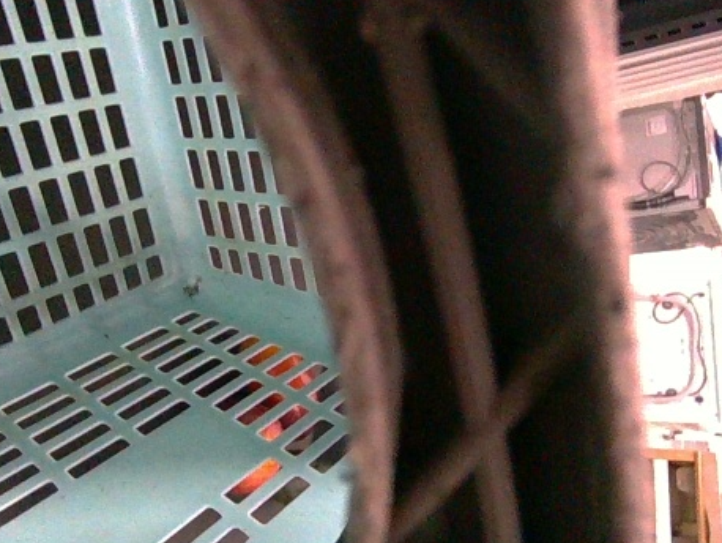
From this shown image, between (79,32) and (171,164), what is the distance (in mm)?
74

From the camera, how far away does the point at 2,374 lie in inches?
11.73

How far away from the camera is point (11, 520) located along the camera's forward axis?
0.784ft

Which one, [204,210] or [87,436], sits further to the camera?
[204,210]

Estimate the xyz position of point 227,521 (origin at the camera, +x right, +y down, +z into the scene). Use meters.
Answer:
(-0.048, 0.090, 0.230)

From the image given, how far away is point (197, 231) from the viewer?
34.8 cm

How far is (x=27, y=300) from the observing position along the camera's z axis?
0.302 meters

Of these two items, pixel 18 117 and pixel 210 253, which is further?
pixel 210 253

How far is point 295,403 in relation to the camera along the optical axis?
28.1cm

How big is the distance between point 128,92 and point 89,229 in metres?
0.070

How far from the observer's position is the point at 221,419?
0.277 meters

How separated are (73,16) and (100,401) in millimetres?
175

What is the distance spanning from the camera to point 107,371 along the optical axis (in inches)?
12.46

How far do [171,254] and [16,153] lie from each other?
0.090m

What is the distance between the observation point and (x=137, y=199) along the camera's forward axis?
0.329 metres

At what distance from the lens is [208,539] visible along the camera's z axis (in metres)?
0.224

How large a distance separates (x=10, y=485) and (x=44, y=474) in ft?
0.040

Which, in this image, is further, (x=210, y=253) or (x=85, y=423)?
(x=210, y=253)

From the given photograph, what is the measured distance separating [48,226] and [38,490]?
0.390 feet

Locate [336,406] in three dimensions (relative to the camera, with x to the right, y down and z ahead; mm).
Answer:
(-10, 59, 280)

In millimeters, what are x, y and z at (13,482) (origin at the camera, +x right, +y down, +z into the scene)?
(-137, 83, 256)
